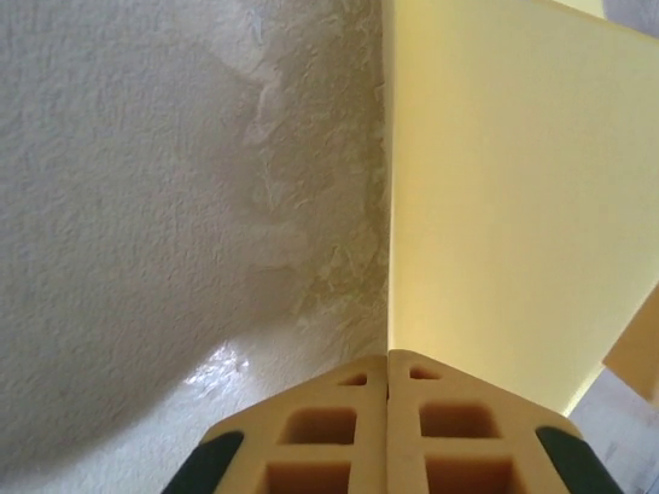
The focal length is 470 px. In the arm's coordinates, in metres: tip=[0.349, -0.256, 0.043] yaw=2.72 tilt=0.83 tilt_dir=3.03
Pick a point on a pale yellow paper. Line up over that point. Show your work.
Pale yellow paper: pixel (567, 144)
Spot straight below the gripper: (308, 329)
Offset right in the picture ~ 0.050 m
Offset up in the picture ~ 0.043 m
Picture right, in the arm's axes = (cos(yaw), sin(yaw)) = (cos(2.72), sin(2.72)) = (-0.912, 0.409)
Picture up, in the arm's axes = (-sin(yaw), cos(yaw)) = (-0.409, -0.912)
Move = offset right * picture right + offset up * picture up = 0.050 * (-0.912, 0.409) + 0.043 * (-0.409, -0.912) = (-0.063, -0.019) m
New position = tip + move = (0.349, -0.256) + (-0.063, -0.019) = (0.286, -0.275) m
Distance to move = sqrt((-0.063)**2 + (-0.019)**2) = 0.066 m
Lined up already (within 0.02 m)? 0.066 >= 0.02, so no
